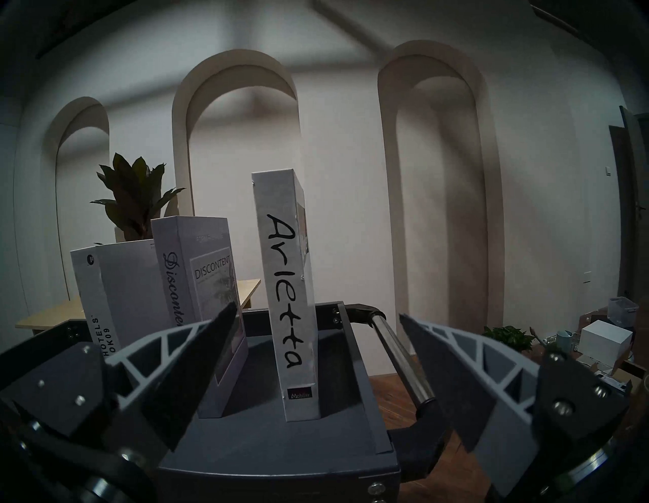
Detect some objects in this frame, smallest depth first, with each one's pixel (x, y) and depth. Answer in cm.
white box: [278, 195]; 23.3 cm
white box: [197, 271]; 27.2 cm
white box: [119, 285]; 29.4 cm
green potted plant: [136, 188]; 122.0 cm
green potted plant: [518, 340]; 135.4 cm

